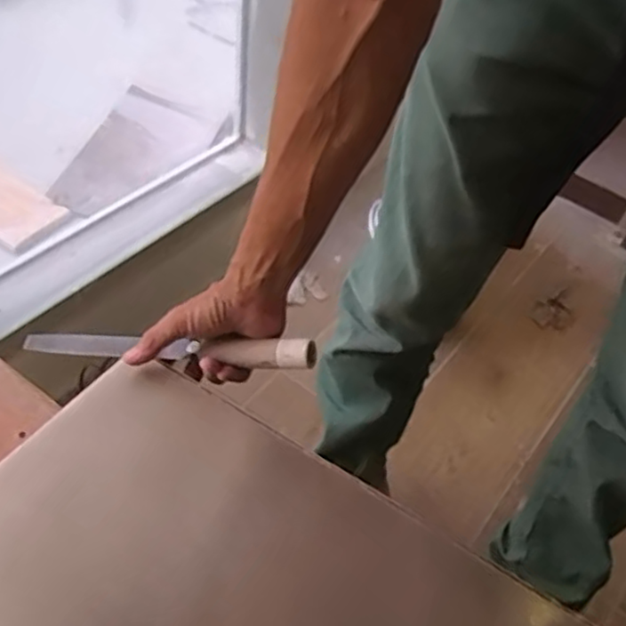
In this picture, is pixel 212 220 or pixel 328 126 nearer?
pixel 328 126

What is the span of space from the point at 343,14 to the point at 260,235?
17.1 centimetres

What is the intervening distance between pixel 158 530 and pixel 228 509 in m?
0.057

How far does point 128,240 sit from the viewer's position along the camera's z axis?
3.524 ft

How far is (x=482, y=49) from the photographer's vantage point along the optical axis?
47.5cm

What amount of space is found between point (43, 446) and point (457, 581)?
0.343 m

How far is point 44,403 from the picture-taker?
1.848 ft

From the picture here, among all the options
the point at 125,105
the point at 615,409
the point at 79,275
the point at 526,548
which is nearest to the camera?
the point at 615,409

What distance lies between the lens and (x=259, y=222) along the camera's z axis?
492 mm

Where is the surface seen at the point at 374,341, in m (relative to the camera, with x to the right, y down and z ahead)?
(0.062, 0.029, 0.674)

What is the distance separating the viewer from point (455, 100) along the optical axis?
1.643 feet

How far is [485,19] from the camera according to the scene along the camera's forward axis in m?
0.466

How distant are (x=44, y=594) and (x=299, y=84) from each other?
1.257 ft

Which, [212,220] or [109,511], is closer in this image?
[109,511]

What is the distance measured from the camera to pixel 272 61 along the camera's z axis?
1152 millimetres

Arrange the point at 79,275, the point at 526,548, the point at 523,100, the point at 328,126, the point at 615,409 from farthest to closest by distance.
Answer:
the point at 79,275 → the point at 526,548 → the point at 615,409 → the point at 523,100 → the point at 328,126

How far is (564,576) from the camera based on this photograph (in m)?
0.738

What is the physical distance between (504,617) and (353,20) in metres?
0.430

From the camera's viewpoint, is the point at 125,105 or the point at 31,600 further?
the point at 125,105

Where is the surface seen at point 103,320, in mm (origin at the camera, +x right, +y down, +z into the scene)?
(-327, 12, 1033)

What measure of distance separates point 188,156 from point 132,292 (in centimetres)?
29.4

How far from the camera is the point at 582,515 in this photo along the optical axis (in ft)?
2.229

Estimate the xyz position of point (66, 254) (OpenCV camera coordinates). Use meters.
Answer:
(-0.383, -0.090, 1.030)
